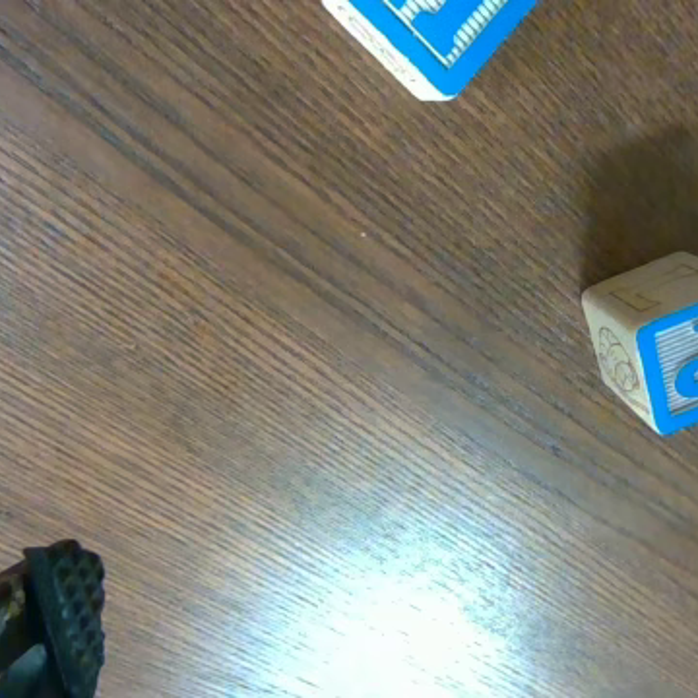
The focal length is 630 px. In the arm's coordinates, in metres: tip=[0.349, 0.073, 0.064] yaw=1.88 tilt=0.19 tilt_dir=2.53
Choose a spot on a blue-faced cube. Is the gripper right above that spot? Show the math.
Blue-faced cube: pixel (675, 313)
Going straight down, the gripper lands at: (365, 384)
Error right in the picture ≈ 0.065 m
Error up in the picture ≈ 0.026 m
Picture right, in the arm's axes = (cos(yaw), sin(yaw)) = (cos(1.88), sin(1.88)) = (-0.304, 0.953)
Picture up, in the arm's axes = (-sin(yaw), cos(yaw)) = (-0.953, -0.304)
Move = error right · picture right + error up · picture up = 0.065 · (-0.304, 0.953) + 0.026 · (-0.953, -0.304) = (-0.045, 0.054) m
Goal = tip + move = (0.349, 0.073) + (-0.045, 0.054) = (0.304, 0.127) m
Length of the move = √((-0.045)² + 0.054²) = 0.070 m
Lined up (within 0.02 m)? 0.070 ≥ 0.02, so no
